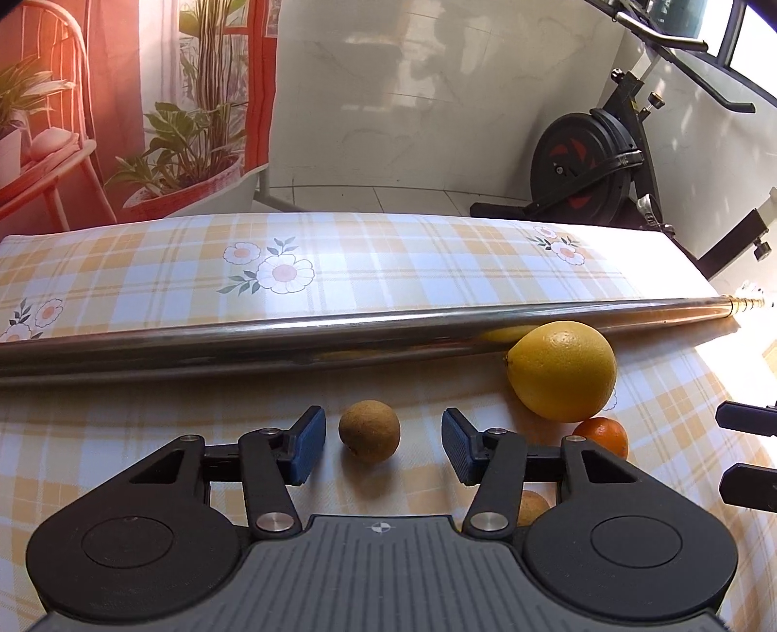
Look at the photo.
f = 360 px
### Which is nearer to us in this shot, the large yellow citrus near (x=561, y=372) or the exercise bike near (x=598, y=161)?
The large yellow citrus.

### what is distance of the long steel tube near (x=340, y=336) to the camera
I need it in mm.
178 mm.

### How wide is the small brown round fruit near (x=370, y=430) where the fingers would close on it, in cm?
2.6 cm.

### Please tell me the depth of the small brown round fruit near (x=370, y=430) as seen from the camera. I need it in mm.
152 mm.

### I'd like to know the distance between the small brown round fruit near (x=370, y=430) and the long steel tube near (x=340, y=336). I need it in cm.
5.0 cm.

